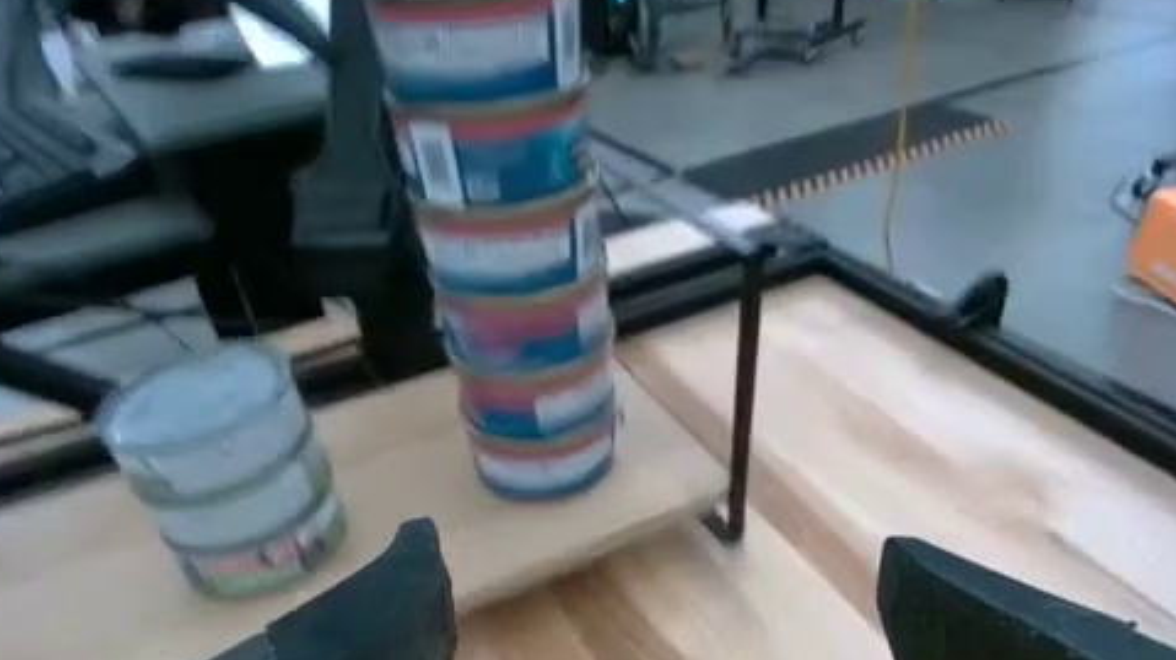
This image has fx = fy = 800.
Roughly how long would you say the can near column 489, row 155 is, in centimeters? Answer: 7.8cm
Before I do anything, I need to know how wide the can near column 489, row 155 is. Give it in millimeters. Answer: 38mm
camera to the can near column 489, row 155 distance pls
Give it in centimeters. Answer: 31.3cm
